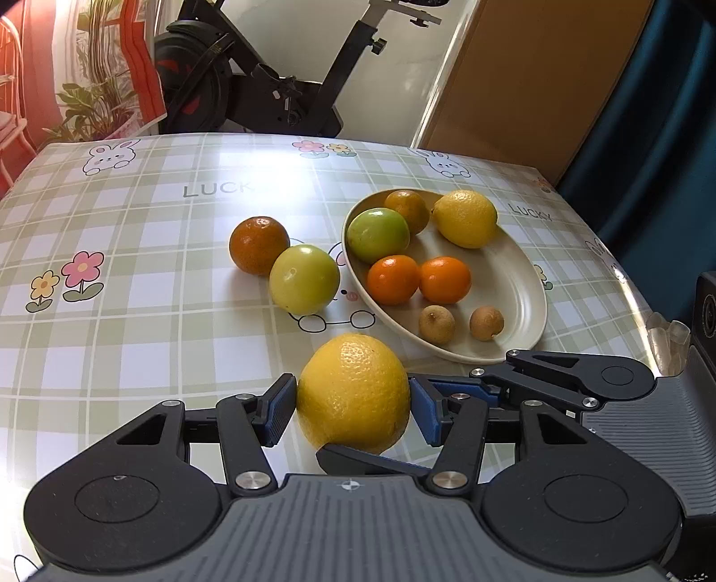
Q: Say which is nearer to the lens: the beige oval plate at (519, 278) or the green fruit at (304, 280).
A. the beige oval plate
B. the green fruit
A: B
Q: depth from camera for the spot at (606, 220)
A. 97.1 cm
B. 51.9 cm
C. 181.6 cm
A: B
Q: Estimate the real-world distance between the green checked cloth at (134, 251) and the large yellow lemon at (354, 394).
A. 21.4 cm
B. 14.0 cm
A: A
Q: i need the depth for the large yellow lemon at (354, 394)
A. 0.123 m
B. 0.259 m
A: A
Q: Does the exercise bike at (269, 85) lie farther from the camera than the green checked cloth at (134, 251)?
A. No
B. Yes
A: B
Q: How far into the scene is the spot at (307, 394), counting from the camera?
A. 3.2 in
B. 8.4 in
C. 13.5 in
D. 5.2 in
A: D
